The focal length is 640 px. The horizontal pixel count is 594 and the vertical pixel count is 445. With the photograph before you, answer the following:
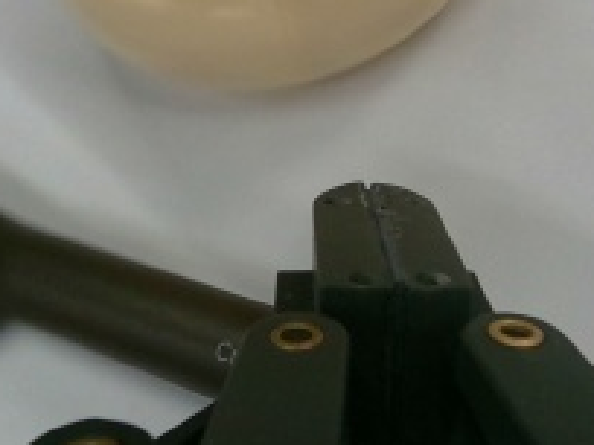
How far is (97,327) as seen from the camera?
117mm

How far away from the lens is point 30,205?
144 millimetres

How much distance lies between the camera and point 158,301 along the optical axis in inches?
3.93

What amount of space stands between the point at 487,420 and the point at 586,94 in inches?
3.21

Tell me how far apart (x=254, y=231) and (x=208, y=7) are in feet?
0.143

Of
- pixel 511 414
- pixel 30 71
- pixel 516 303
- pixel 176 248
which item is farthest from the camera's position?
pixel 30 71

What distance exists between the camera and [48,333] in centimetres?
12.6

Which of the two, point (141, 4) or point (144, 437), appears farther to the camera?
point (141, 4)

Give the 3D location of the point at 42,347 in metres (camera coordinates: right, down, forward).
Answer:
(-0.052, 0.026, 0.132)

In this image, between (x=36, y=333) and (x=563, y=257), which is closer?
(x=563, y=257)

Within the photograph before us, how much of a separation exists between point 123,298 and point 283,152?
0.157 ft

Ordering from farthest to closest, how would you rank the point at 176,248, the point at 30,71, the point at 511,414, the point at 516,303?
the point at 30,71
the point at 176,248
the point at 516,303
the point at 511,414

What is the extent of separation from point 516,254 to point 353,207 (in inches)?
1.39

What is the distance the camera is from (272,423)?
0.060 metres

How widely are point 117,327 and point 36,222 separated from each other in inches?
1.92

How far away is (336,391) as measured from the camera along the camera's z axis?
64mm

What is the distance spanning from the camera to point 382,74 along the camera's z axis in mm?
135

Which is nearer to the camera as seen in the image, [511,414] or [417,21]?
[511,414]

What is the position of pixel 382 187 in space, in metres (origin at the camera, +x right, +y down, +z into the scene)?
(0.017, -0.007, 0.123)

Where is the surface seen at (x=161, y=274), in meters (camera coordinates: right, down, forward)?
(-0.023, 0.009, 0.108)

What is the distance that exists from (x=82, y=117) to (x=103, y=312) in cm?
5.7

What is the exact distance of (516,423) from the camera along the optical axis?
59mm

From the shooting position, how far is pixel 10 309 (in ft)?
0.410
